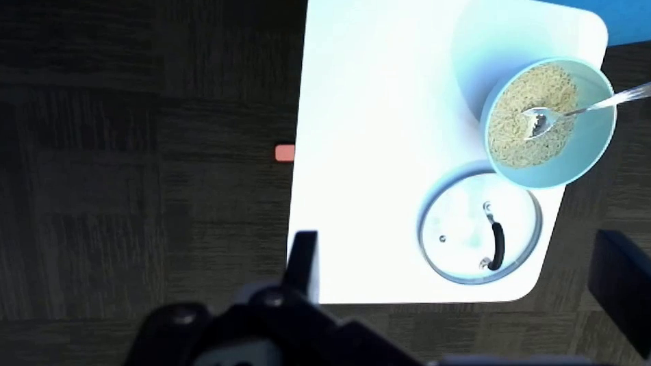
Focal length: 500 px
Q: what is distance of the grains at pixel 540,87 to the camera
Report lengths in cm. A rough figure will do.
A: Roughly 55 cm
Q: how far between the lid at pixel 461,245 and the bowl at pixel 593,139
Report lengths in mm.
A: Roughly 208 mm
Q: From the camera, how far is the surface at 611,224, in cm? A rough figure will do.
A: Roughly 143 cm
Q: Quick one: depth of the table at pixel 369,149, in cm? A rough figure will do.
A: Roughly 60 cm
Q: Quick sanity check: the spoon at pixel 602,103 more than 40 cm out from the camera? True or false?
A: True
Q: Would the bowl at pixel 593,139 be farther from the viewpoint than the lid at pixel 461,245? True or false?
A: False
